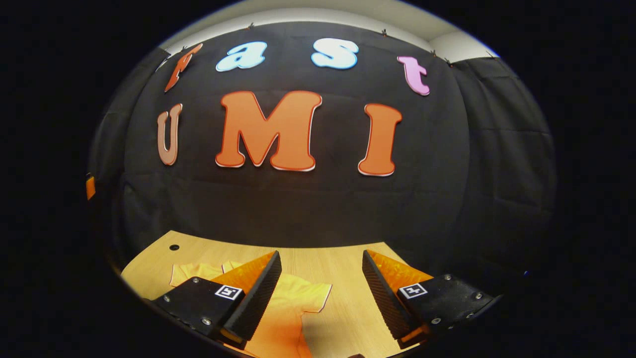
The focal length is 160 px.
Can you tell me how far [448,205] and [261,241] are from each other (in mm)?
992

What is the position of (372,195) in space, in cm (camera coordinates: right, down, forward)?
(21.3, 5.3, 60.4)

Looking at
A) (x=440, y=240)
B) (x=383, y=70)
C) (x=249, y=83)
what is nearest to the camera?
(x=249, y=83)

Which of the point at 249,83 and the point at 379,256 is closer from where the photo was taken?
the point at 379,256

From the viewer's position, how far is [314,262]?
1.787ft

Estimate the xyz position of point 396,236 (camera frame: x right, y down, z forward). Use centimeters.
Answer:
(39.5, 30.8, 70.7)

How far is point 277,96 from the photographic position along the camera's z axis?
0.438 m

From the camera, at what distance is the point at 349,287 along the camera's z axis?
0.399m

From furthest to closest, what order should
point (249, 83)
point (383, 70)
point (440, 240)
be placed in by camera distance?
point (440, 240) > point (383, 70) > point (249, 83)

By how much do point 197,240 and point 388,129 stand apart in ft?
3.235

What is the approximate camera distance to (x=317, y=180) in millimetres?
552

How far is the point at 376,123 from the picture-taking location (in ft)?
1.674

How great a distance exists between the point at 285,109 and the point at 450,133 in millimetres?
786

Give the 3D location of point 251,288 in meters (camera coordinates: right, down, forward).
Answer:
(-0.042, 0.074, 0.073)

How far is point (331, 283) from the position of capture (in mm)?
419

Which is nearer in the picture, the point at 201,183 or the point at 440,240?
the point at 201,183

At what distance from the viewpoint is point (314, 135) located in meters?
0.497

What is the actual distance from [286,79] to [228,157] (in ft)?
1.204

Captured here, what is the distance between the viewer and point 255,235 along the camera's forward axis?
0.598 metres

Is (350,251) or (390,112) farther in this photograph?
(350,251)

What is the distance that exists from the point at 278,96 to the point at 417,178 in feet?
2.170

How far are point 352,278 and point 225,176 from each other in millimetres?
599

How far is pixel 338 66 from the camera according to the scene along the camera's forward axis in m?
0.432
